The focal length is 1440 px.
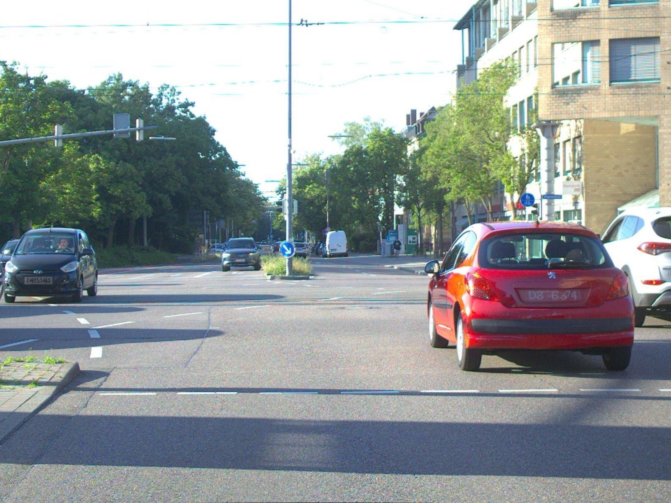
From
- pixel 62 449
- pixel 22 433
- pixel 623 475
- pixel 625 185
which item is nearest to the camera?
pixel 623 475

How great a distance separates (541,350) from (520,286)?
0.61 m

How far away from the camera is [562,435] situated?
10255mm

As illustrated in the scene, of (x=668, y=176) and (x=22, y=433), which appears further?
(x=668, y=176)

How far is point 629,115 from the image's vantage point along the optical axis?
6486cm

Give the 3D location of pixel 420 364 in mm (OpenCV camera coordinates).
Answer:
(888, 1175, 15074)

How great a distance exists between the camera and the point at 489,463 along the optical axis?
9.10m

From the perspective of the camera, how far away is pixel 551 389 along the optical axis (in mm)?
12923

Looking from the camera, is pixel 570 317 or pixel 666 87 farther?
pixel 666 87

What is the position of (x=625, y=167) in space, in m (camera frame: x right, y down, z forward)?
(15.22, -4.41, 75.69)

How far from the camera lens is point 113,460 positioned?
9.18 m

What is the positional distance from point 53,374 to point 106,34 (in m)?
19.0

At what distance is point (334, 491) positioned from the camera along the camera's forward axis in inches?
322

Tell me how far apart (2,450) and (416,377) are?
532cm

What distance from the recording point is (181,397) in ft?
40.6

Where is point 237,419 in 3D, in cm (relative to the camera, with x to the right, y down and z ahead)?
(-75, 128, 1101)

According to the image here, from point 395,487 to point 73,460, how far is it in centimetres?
218

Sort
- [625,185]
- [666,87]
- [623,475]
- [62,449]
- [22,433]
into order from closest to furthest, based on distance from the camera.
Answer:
[623,475] < [62,449] < [22,433] < [666,87] < [625,185]

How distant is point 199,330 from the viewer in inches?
794

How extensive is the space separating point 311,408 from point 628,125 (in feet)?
217

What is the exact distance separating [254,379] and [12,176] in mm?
66446

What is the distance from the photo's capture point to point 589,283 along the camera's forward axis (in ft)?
43.2
